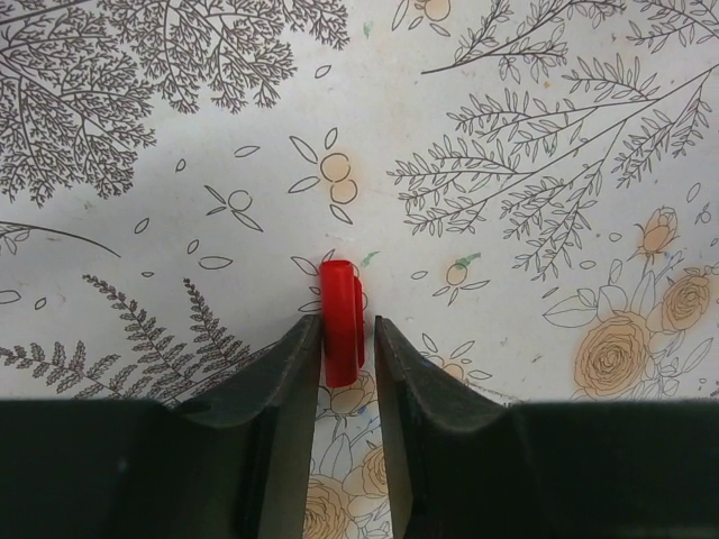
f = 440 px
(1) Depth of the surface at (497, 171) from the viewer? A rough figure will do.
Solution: Depth: 6 inches.
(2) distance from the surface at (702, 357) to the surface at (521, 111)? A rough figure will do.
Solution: That's roughly 6 inches.
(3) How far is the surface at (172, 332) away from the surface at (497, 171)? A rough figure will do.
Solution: Approximately 5 inches.
